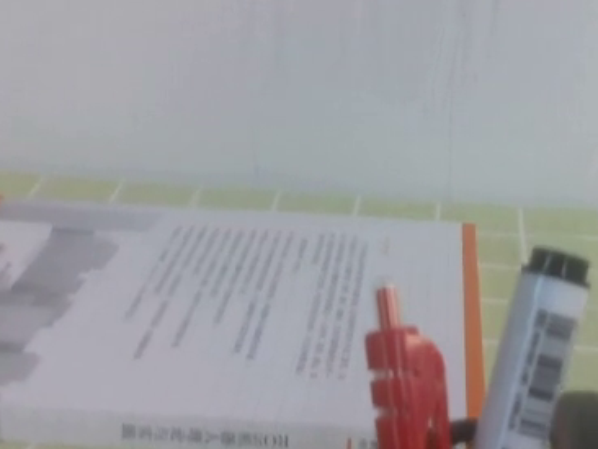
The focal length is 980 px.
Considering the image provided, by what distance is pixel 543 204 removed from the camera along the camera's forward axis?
58.7 cm

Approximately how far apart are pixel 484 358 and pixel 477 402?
2.07 inches

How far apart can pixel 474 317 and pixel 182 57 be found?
10.03 inches

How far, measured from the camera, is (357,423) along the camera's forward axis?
14.21 inches

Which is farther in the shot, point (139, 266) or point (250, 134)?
point (250, 134)

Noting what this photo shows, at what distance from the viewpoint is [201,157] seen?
2.009 feet

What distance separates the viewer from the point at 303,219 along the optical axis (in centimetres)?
52.5

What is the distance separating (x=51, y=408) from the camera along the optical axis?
37.4 cm

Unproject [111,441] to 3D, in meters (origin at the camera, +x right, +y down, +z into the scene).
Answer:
(-0.070, 0.081, 0.370)

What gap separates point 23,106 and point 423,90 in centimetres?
24.3

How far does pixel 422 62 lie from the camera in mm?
568

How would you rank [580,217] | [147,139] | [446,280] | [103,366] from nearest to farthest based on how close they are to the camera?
1. [103,366]
2. [446,280]
3. [580,217]
4. [147,139]

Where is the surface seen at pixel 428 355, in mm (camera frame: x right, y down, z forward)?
(27, 27, 200)

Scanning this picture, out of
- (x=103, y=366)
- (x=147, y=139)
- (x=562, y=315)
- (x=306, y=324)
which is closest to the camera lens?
(x=562, y=315)

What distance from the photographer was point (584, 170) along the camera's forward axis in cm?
57.6

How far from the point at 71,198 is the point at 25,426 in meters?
0.241

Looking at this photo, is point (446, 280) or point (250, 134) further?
point (250, 134)

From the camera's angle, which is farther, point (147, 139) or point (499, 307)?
point (147, 139)

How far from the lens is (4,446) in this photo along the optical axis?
37.3cm

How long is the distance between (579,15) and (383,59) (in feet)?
0.364

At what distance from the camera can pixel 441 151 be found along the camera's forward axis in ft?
1.920

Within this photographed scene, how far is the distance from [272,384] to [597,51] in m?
0.289

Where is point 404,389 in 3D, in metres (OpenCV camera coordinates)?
(0.021, 0.034, 0.198)
